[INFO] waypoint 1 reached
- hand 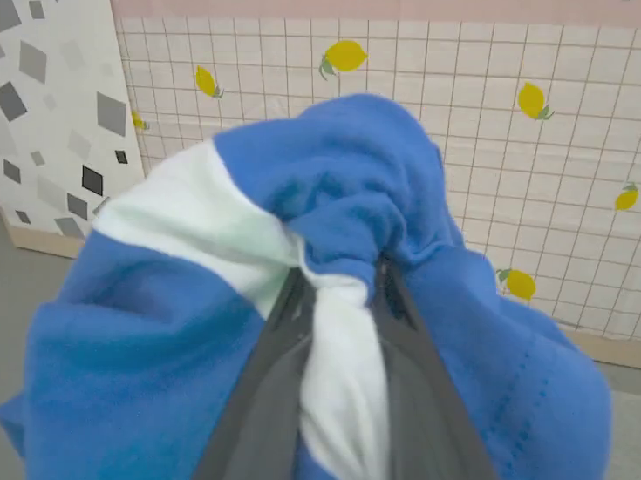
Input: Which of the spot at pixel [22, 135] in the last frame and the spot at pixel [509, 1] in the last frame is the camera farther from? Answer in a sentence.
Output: Looking at the spot at pixel [22, 135] in the last frame and the spot at pixel [509, 1] in the last frame, the one further back is the spot at pixel [22, 135] in the last frame.
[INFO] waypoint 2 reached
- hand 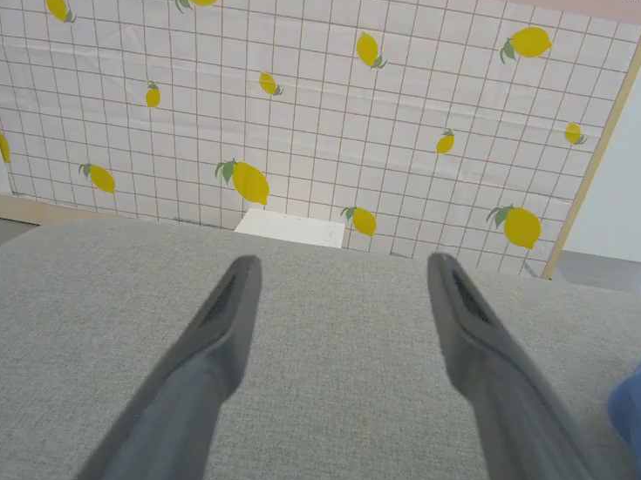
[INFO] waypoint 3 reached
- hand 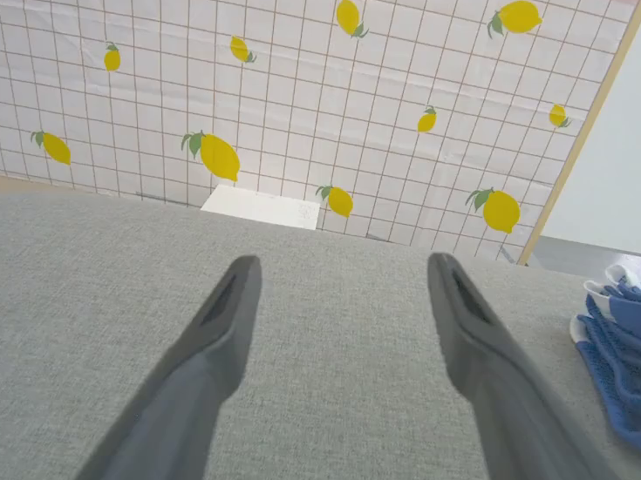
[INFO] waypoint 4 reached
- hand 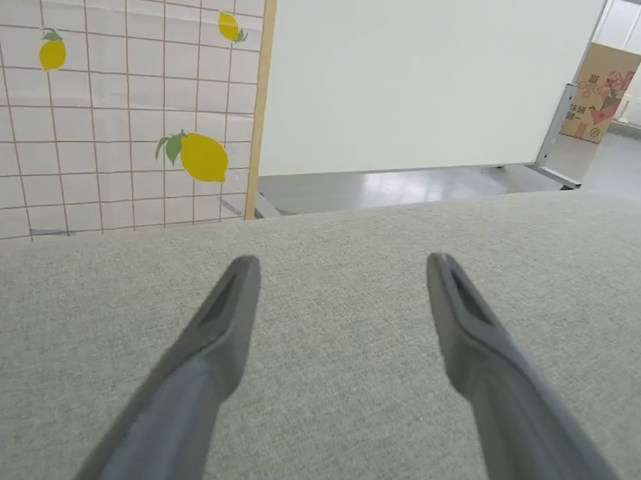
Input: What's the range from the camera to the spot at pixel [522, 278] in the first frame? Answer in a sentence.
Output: The spot at pixel [522, 278] in the first frame is at a depth of 0.822 meters.
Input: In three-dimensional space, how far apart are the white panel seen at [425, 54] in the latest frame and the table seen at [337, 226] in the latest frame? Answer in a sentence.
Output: The distance from the white panel seen at [425, 54] in the latest frame to the table seen at [337, 226] in the latest frame is 0.939 meters.
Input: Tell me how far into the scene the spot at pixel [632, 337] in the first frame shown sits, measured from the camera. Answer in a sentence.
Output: The camera is separated from the spot at pixel [632, 337] in the first frame shown by 0.805 meters.
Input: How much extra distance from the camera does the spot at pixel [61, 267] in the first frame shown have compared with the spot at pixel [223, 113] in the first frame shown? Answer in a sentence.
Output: The front-to-back separation from the spot at pixel [223, 113] in the first frame shown back to the spot at pixel [61, 267] in the first frame shown is 0.338 meters.
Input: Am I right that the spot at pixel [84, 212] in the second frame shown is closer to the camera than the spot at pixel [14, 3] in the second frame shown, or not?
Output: no
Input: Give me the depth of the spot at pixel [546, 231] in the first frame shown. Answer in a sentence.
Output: In camera coordinates, the spot at pixel [546, 231] in the first frame shown has a depth of 0.767 meters.
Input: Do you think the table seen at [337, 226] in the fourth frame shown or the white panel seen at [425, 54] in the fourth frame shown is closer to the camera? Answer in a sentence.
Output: When the table seen at [337, 226] in the fourth frame shown and the white panel seen at [425, 54] in the fourth frame shown are compared by distance to the camera, the closer is the table.
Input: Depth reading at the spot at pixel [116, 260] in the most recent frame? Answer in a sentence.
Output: In camera coordinates, the spot at pixel [116, 260] in the most recent frame has a depth of 0.209 meters.
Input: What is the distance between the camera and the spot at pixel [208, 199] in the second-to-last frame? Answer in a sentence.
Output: The distance between the lens and the spot at pixel [208, 199] in the second-to-last frame is 0.844 meters.
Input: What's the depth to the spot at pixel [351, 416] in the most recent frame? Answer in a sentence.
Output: The camera is separated from the spot at pixel [351, 416] in the most recent frame by 0.146 meters.
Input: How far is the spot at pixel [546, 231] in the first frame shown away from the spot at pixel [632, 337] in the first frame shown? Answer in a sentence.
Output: From the spot at pixel [546, 231] in the first frame shown to the spot at pixel [632, 337] in the first frame shown it is 0.286 meters.
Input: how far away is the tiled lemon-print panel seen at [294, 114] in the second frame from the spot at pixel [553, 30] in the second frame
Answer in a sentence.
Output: The direct distance between the spot at pixel [553, 30] in the second frame and the tiled lemon-print panel seen at [294, 114] in the second frame works out to 0.488 meters.
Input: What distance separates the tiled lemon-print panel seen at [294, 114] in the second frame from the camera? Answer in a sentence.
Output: Looking through the camera, the tiled lemon-print panel seen at [294, 114] in the second frame is about 0.846 meters away.
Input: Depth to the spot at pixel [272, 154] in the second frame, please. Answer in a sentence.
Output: The spot at pixel [272, 154] in the second frame lies at roughly 0.891 meters from the camera.
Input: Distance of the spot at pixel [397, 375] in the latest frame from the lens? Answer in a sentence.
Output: The distance between the lens and the spot at pixel [397, 375] in the latest frame is 0.166 meters.
